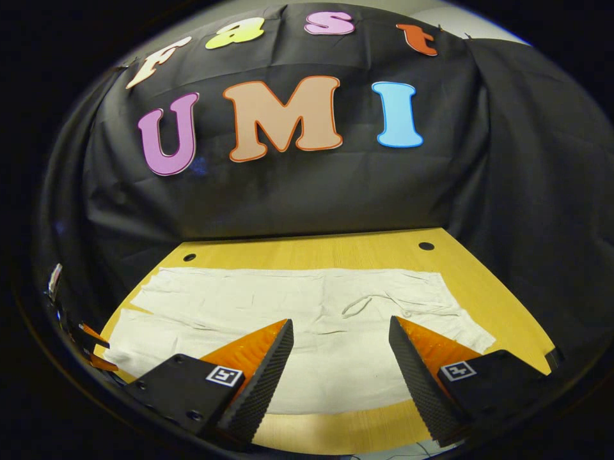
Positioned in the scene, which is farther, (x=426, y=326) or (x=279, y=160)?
(x=279, y=160)

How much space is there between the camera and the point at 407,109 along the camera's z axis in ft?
1.671

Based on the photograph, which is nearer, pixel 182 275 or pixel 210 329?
pixel 210 329

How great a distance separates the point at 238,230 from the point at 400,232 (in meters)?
0.593

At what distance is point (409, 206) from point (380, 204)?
0.374ft

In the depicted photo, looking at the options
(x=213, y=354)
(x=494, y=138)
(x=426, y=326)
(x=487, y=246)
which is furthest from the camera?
(x=487, y=246)

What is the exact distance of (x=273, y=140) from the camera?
0.555 meters

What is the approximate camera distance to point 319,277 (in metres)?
0.510

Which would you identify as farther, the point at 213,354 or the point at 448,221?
the point at 448,221

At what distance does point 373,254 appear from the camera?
594 millimetres

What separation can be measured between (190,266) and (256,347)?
2.044 feet

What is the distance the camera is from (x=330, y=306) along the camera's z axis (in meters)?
0.407

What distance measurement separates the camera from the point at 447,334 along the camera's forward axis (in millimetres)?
271

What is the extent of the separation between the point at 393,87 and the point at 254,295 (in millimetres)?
822

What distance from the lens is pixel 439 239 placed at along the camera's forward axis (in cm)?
62.5

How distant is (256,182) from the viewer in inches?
24.55

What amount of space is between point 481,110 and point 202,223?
1186 millimetres

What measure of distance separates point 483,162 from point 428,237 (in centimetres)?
44.7

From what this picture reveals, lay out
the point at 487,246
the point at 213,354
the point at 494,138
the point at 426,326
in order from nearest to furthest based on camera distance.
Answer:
the point at 213,354, the point at 426,326, the point at 494,138, the point at 487,246

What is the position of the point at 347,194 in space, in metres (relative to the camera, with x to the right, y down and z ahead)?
(0.129, -0.131, 0.643)

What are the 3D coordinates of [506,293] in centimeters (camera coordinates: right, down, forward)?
(50.7, 18.9, 31.1)

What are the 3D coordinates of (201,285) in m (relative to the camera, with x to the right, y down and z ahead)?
(-0.308, 0.172, 0.509)

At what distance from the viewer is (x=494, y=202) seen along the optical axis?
55.8cm
